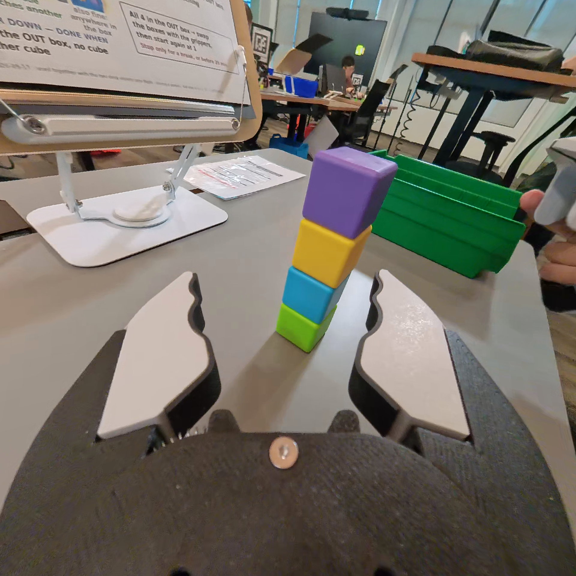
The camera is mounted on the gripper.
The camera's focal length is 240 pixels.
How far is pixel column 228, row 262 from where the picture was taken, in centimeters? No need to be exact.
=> The range from the camera to pixel column 228, row 262 is 32 cm.
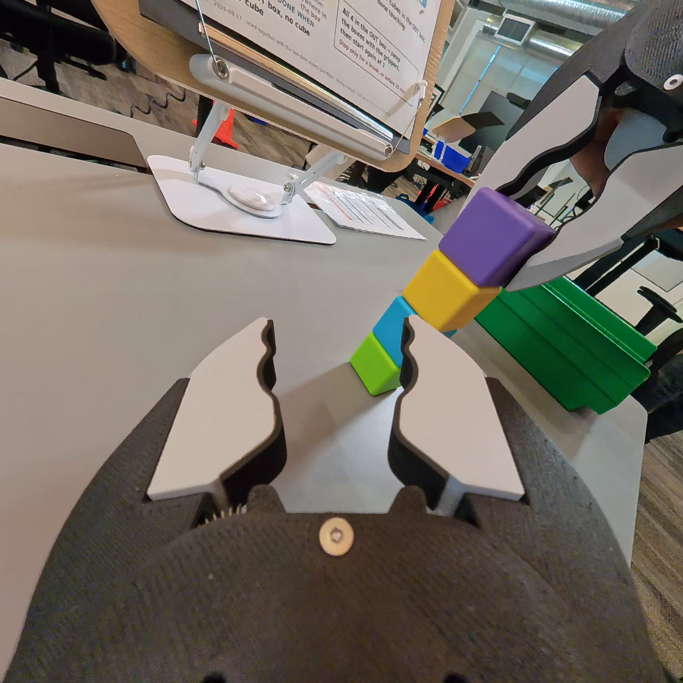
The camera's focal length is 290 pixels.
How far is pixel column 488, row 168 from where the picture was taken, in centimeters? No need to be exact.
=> The range from the camera to pixel column 488, row 168 is 18 cm.
